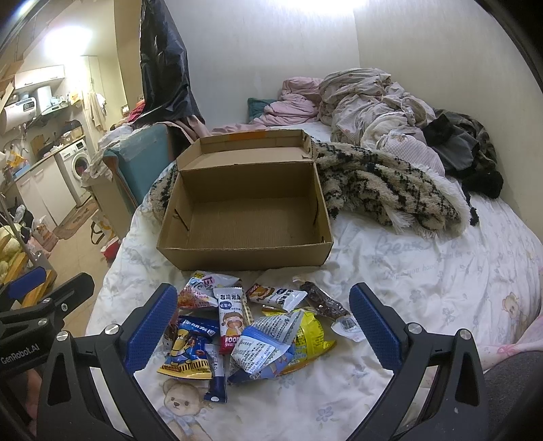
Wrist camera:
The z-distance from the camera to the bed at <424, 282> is 11.0 inches.
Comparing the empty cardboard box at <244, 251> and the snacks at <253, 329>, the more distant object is the empty cardboard box.
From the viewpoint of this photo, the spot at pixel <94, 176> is 29.2 inches away.
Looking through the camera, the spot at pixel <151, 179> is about 29.0 inches away.
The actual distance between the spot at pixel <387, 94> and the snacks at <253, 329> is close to 51.7 inches.
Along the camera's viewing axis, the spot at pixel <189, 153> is 18.7 inches out.
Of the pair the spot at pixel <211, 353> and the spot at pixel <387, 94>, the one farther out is the spot at pixel <387, 94>.
